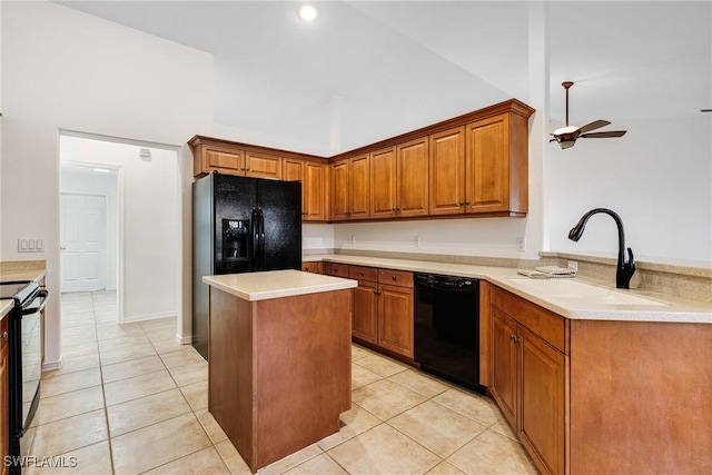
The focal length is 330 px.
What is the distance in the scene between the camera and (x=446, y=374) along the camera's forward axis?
2.70m

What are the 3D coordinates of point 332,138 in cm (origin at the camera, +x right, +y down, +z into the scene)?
(-35, -143, 484)

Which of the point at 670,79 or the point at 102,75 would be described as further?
the point at 670,79

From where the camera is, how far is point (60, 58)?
9.70 feet

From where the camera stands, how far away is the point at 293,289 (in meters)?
1.77

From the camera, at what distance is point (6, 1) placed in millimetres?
2766

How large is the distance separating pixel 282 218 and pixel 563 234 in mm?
4719

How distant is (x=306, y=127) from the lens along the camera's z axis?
19.1 ft

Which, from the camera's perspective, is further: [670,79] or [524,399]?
[670,79]

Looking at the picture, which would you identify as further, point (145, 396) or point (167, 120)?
point (167, 120)

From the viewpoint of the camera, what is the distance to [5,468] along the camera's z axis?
1.42 metres

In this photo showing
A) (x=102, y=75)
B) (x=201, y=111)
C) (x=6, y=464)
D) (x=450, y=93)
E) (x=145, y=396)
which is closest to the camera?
(x=6, y=464)

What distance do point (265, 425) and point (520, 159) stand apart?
2649 mm

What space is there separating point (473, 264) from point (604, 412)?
2.01 m

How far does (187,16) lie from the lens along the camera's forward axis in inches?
121

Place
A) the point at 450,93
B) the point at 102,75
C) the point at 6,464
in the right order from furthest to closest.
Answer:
the point at 450,93
the point at 102,75
the point at 6,464

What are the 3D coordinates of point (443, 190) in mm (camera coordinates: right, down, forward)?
(832, -445, 3182)

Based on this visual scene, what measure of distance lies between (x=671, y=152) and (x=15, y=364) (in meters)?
7.01

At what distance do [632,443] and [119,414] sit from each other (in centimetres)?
283

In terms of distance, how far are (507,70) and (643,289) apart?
2.88 meters

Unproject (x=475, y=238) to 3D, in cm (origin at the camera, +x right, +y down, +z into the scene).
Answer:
(118, 1, 329)

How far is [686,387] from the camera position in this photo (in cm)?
124

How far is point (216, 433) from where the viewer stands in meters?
2.01
